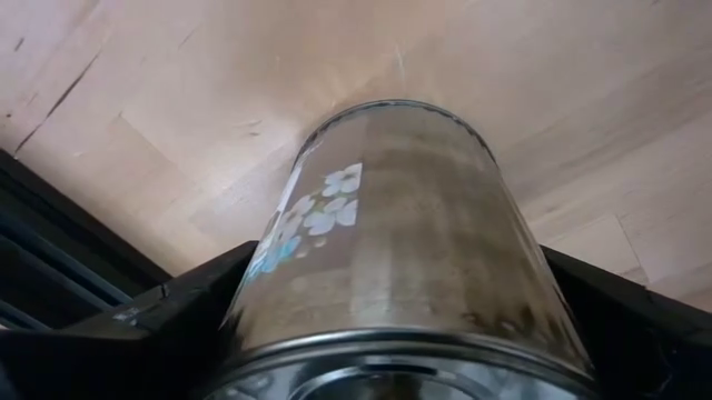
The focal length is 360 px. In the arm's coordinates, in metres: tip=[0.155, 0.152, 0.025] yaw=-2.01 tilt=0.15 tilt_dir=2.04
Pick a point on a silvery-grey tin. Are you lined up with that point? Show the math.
Silvery-grey tin: at (389, 256)
Spot straight below the gripper: (393, 218)
Error right in the picture: about 0.000 m
Error up in the picture: about 0.026 m, ignoring height (the point only appears below the landing spot because of the viewpoint)
Picture right, in the arm's axes = (cos(yaw), sin(yaw)) = (cos(-2.01), sin(-2.01)) = (-0.425, -0.905)
Picture up, in the arm's axes = (-sin(yaw), cos(yaw)) = (0.905, -0.425)
Move = error right * picture right + error up * picture up = 0.000 * (-0.425, -0.905) + 0.026 * (0.905, -0.425) = (0.024, -0.011) m
New position = tip + move = (0.155, 0.152) + (0.024, -0.011) = (0.179, 0.141) m
Length of the move = sqrt(0.024^2 + (-0.011)^2) = 0.026 m
Lined up (within 0.02 m)? 0.026 >= 0.02, so no
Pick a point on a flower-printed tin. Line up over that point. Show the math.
Flower-printed tin: at (389, 233)
Spot straight below the gripper: (393, 218)
Error right in the picture: about -0.001 m
Error up in the picture: about 0.028 m, ignoring height (the point only appears below the landing spot because of the viewpoint)
Picture right, in the arm's axes = (cos(yaw), sin(yaw)) = (cos(-2.01), sin(-2.01)) = (-0.425, -0.905)
Picture up, in the arm's axes = (-sin(yaw), cos(yaw)) = (0.905, -0.425)
Move = error right * picture right + error up * picture up = -0.001 * (-0.425, -0.905) + 0.028 * (0.905, -0.425) = (0.026, -0.011) m
New position = tip + move = (0.155, 0.152) + (0.026, -0.011) = (0.181, 0.141) m
Length of the move = sqrt(0.026^2 + (-0.011)^2) = 0.028 m
Already lined up (within 0.02 m)? 0.028 >= 0.02, so no
